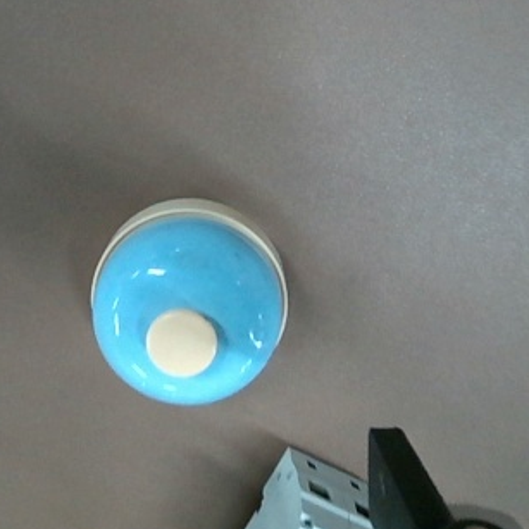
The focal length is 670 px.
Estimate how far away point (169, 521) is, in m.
0.245
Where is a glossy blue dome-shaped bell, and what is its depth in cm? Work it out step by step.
Position in the image: (190, 295)
Edges: (189, 200), (189, 404)
Apparent size = 404 - 200 = 204 px
Actual size ≈ 6.2 cm
Distance = focal length · actual size / apparent size = 670 · 6.2 / 204 = 20.4 cm
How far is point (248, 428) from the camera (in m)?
0.236
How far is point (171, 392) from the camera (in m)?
0.195
